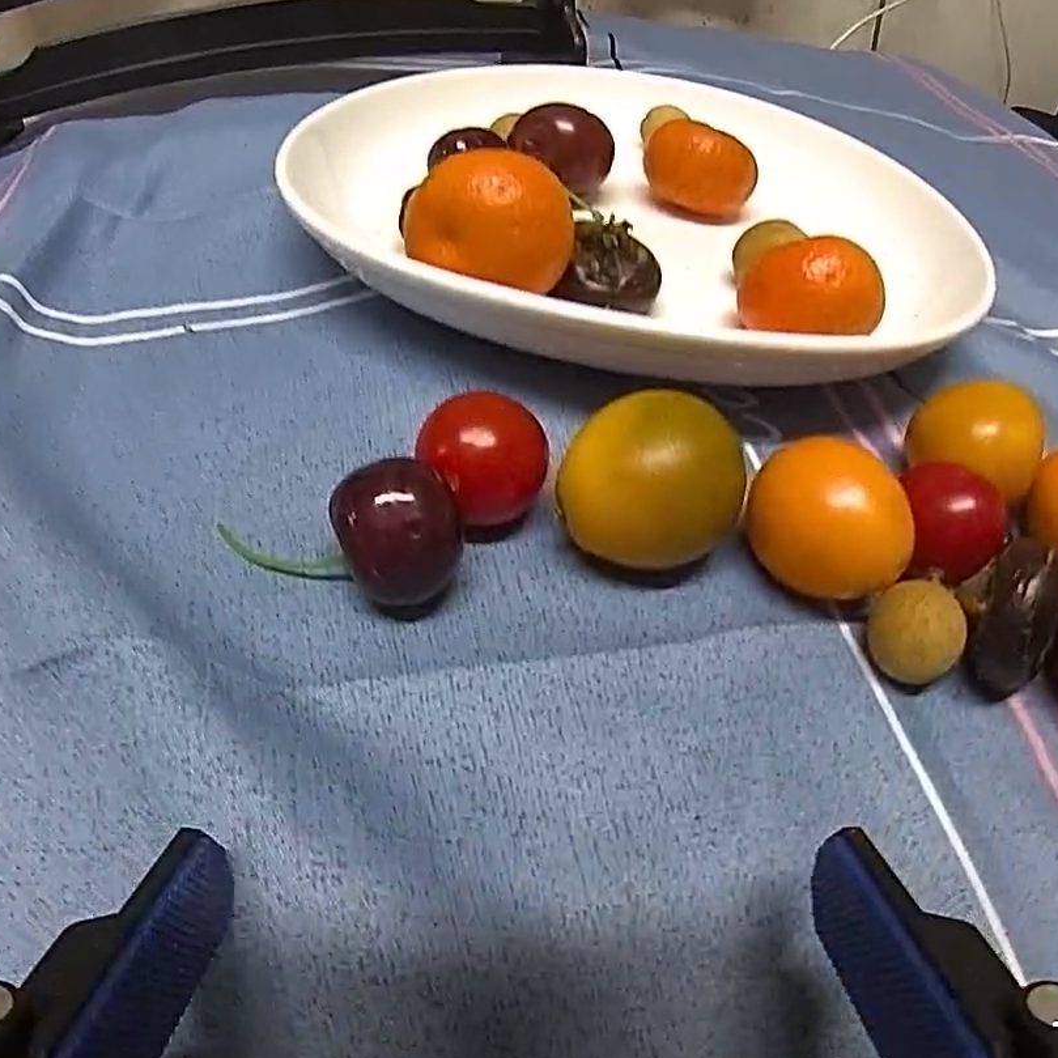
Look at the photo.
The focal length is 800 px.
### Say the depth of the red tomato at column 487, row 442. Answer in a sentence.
It's roughly 16.3 centimetres from the lens.

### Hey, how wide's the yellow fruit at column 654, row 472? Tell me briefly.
Somewhere near 3.9 centimetres.

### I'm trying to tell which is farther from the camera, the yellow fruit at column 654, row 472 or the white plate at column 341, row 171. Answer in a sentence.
The white plate lies farther out.

